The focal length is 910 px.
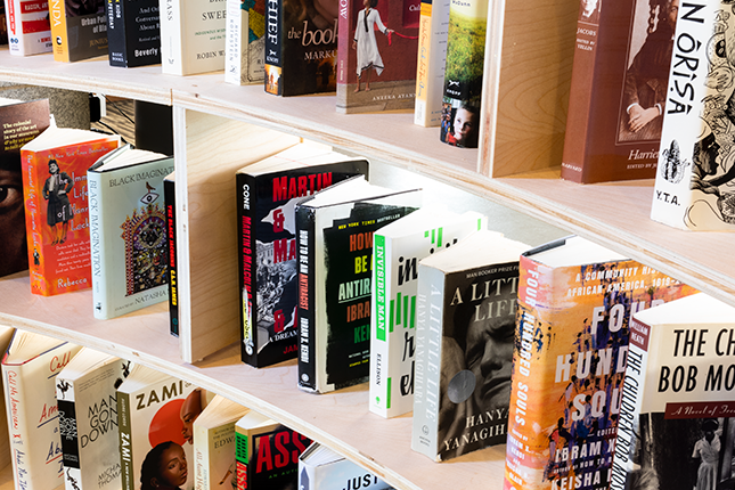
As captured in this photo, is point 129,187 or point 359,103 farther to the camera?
point 129,187

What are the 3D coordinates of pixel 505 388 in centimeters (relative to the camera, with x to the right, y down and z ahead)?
(16, 17, 110)

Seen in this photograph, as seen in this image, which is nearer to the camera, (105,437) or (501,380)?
(501,380)

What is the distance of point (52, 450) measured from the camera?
1.57m

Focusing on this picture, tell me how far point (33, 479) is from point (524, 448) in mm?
963

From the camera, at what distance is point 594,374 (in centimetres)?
95

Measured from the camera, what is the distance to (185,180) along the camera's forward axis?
120cm

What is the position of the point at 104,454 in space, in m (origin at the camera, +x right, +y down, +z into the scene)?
(-0.45, 0.36, 1.53)

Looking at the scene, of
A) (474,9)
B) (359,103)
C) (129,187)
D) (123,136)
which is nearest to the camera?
(474,9)

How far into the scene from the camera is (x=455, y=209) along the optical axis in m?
2.08

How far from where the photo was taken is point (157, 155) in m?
1.41

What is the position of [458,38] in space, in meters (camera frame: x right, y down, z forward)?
(0.09, -0.21, 0.92)

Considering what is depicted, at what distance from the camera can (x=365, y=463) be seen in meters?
1.08

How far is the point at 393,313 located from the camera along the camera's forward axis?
1113 mm

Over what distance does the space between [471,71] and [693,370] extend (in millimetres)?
351

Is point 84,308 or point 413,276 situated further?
point 84,308

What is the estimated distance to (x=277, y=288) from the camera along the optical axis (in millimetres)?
1255

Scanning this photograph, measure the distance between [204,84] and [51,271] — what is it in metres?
0.48

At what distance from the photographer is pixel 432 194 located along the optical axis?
2.18 metres

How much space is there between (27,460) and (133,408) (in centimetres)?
27

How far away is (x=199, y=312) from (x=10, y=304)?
35cm

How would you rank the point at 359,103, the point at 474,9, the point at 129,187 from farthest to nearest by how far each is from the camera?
1. the point at 129,187
2. the point at 359,103
3. the point at 474,9

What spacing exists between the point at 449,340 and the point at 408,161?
22 centimetres
